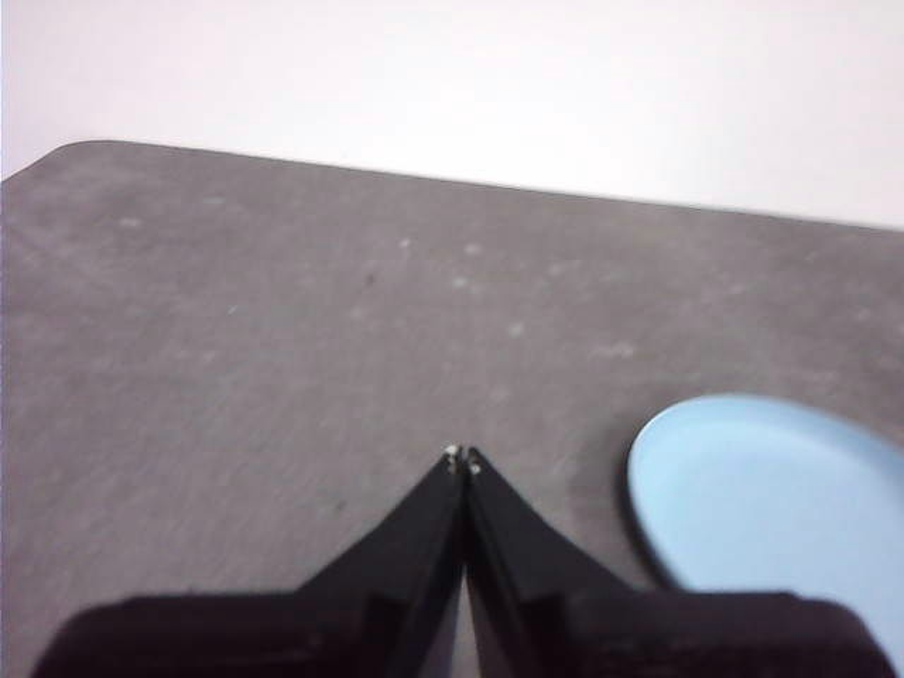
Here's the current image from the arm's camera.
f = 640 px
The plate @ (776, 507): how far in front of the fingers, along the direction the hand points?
About 19.9 cm.
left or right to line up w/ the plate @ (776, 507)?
Right.
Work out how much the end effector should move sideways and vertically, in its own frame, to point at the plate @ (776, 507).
Right by 18.0 cm, then down by 14.8 cm.
